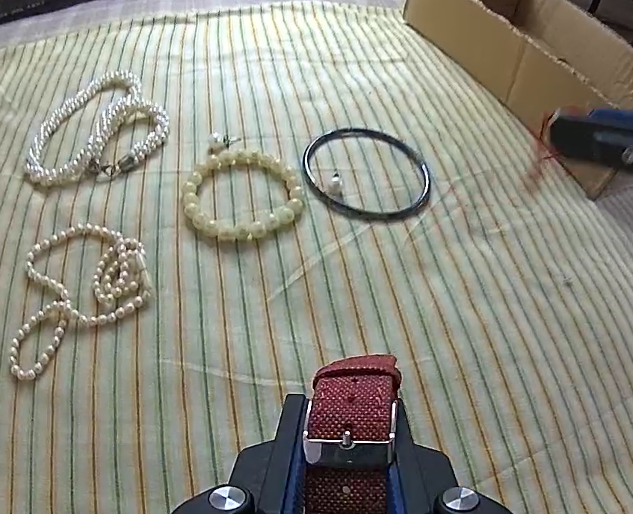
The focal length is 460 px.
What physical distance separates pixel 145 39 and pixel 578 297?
13.90 inches

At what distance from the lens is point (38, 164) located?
0.223m

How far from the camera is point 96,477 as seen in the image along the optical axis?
0.141 m

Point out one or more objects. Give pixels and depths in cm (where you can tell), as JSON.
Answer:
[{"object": "dark bangle", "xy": [367, 179]}, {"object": "cream bead bracelet", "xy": [242, 196]}, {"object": "red watch strap", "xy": [348, 473], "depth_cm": 8.8}, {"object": "striped cloth", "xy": [489, 346], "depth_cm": 19.2}]

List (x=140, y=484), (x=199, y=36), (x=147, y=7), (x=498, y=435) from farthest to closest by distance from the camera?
1. (x=147, y=7)
2. (x=199, y=36)
3. (x=498, y=435)
4. (x=140, y=484)

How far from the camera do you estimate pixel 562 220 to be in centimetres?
24.9

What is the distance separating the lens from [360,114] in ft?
0.923

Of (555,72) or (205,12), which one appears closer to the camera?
(555,72)

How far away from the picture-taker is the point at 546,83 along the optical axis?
267mm

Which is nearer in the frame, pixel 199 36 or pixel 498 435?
pixel 498 435

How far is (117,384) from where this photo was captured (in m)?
0.164

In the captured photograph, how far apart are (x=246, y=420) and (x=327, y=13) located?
35.4cm

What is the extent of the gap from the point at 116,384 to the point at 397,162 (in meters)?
0.187

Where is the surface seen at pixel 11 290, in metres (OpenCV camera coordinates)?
(-0.142, 0.012, 0.180)

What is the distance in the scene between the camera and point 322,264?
208 mm

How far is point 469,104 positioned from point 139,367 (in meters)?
0.274

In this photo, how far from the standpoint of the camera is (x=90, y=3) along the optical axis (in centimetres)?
37.8

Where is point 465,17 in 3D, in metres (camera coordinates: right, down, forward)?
(0.112, -0.189, 0.311)
